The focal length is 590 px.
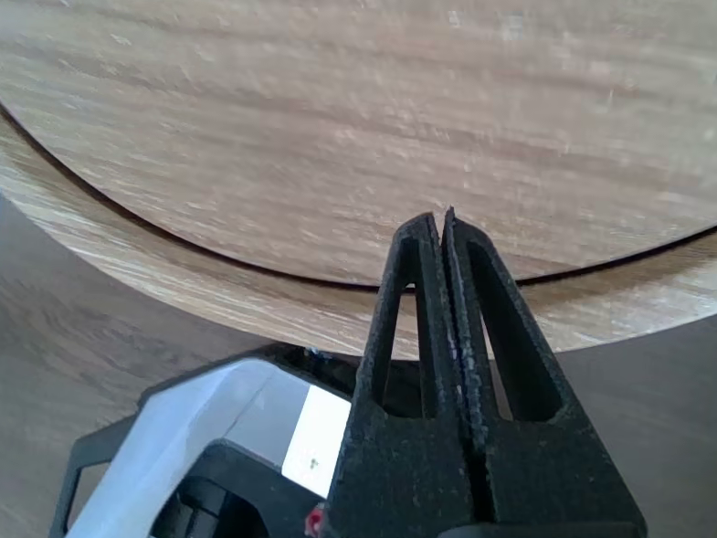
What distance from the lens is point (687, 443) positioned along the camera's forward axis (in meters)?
0.716

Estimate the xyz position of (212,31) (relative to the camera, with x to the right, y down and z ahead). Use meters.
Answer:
(-0.039, -0.064, 0.158)

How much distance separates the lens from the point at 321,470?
0.580 m

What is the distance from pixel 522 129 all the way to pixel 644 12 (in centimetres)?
3.5

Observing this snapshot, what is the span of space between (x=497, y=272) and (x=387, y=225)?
0.048 m

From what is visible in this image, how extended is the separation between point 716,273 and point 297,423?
49.8 cm

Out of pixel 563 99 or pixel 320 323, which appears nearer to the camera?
pixel 563 99

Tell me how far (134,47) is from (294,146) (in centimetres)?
5.6

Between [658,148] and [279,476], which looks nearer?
[658,148]

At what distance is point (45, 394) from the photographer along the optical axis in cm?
98.0

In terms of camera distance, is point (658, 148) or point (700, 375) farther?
point (700, 375)

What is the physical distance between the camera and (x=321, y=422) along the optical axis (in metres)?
0.574

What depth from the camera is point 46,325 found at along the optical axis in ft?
3.152

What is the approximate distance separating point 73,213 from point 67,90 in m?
0.037

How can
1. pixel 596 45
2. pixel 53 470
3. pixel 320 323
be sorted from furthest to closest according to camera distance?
pixel 53 470 → pixel 320 323 → pixel 596 45

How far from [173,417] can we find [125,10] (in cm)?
53.4

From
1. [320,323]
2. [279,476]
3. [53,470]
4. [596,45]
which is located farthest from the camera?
[53,470]

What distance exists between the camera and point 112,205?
179 mm

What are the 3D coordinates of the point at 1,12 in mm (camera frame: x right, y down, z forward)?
(-109, -78, 180)

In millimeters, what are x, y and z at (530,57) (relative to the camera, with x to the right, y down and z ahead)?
(39, -48, 132)

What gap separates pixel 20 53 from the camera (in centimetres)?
18.1

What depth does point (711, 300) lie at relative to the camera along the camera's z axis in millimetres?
132

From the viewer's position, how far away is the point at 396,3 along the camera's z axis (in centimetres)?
14.2
